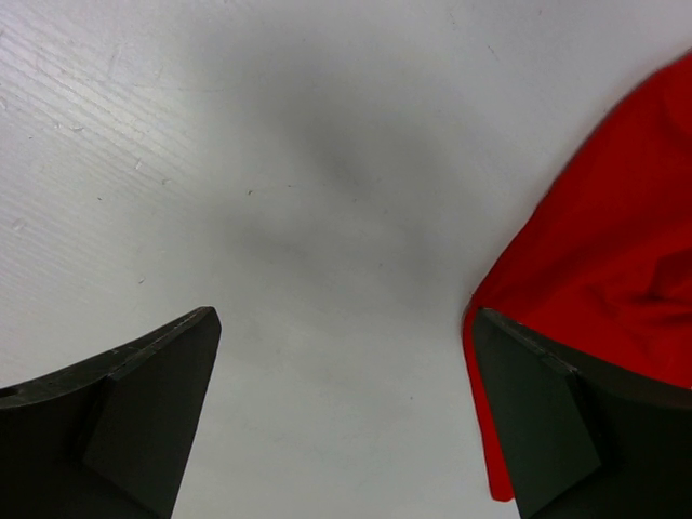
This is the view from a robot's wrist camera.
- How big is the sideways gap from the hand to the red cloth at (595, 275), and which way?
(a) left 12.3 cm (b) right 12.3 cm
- b
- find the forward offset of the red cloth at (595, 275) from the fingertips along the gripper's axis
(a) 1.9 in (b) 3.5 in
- a
